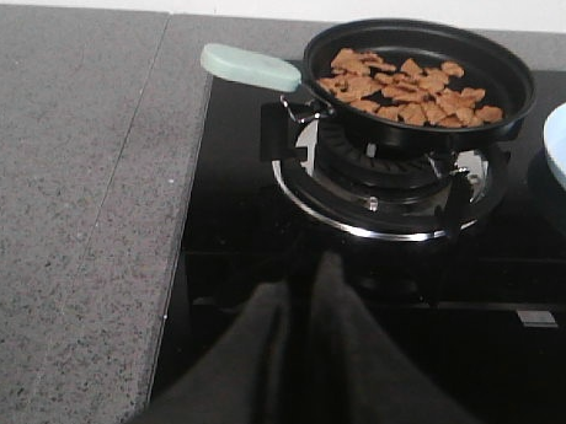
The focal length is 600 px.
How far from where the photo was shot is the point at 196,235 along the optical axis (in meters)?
0.415

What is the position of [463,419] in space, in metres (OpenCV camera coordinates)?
(0.021, 0.024, 0.071)

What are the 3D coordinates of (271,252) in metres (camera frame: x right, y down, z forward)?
(-0.008, 0.027, 0.405)

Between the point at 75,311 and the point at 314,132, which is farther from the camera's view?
the point at 314,132

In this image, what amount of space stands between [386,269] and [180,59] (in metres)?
0.329

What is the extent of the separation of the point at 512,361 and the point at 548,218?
0.139 m

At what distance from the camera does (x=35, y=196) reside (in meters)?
0.443

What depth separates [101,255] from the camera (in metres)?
0.402

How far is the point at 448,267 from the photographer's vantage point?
1.306ft

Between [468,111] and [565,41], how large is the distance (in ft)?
1.160

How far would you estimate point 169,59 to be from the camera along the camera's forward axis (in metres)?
0.602

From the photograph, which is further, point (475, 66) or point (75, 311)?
point (475, 66)

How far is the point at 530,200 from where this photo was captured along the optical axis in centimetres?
45.2

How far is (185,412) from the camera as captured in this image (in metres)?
0.072

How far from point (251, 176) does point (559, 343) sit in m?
0.242

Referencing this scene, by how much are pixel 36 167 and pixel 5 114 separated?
0.273 feet

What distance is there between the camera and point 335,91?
1.437 feet

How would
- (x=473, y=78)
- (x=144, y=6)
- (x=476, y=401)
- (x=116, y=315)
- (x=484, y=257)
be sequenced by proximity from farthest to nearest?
1. (x=144, y=6)
2. (x=473, y=78)
3. (x=484, y=257)
4. (x=116, y=315)
5. (x=476, y=401)

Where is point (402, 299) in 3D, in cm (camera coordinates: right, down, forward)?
(7.5, 5.5, 37.7)

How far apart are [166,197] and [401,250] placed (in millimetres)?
174

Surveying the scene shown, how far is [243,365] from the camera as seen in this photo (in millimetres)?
86

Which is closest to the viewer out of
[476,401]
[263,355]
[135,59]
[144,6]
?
[263,355]

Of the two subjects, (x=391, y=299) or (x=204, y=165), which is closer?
(x=391, y=299)
